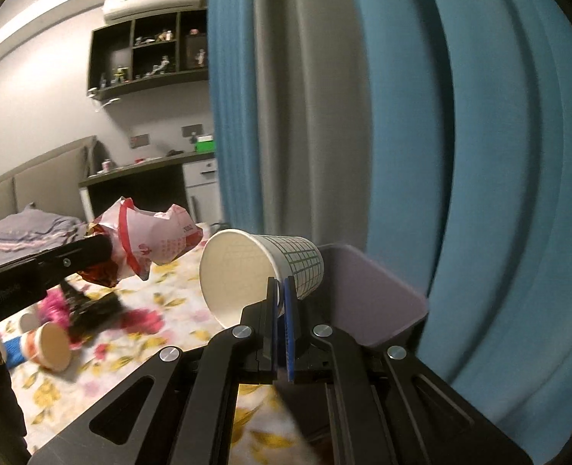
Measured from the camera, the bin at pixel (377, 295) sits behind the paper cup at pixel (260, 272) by 20.3 cm.
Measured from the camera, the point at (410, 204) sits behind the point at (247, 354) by 20.9 cm.
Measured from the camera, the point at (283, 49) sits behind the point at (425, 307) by 10.8 cm.
